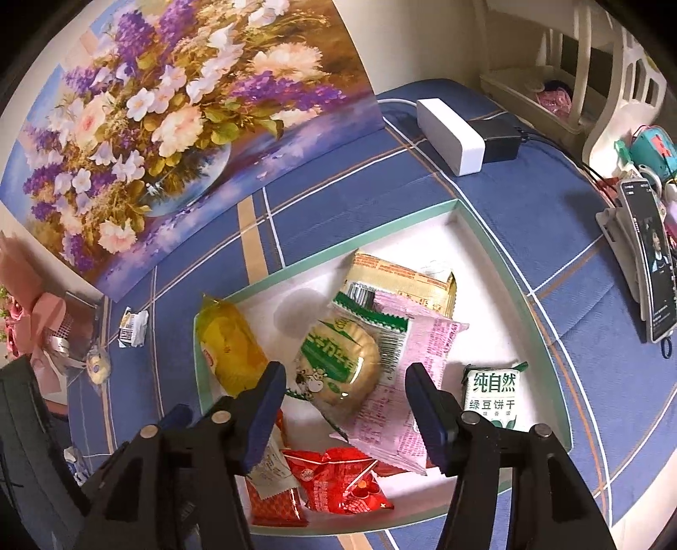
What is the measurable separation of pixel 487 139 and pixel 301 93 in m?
0.223

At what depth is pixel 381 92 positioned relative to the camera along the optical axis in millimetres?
349

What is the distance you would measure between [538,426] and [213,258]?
0.363 meters

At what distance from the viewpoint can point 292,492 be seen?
6.97 inches

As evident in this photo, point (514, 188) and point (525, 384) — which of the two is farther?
point (514, 188)

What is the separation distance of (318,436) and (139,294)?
15.74 inches

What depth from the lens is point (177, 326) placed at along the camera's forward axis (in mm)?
298

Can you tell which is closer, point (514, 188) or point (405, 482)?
point (405, 482)

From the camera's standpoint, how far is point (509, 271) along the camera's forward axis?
16.9cm

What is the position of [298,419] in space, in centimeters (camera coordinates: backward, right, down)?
(-20.8, -3.8, 10.7)

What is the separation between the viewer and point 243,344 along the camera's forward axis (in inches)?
8.09

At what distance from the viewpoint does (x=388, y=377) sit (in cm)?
13.6

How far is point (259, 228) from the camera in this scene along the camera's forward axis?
30.6 centimetres

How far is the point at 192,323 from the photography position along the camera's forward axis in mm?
291

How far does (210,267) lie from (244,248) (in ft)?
0.191

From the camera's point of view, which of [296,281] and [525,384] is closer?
[525,384]

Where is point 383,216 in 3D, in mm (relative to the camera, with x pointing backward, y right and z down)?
(-256, 42, -83)
